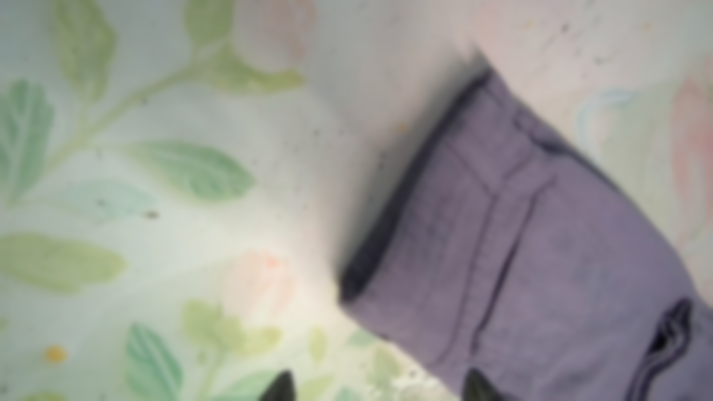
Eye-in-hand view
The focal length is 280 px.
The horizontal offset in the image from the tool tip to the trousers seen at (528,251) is 113 mm to the right.
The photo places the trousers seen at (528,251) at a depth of 206 mm.
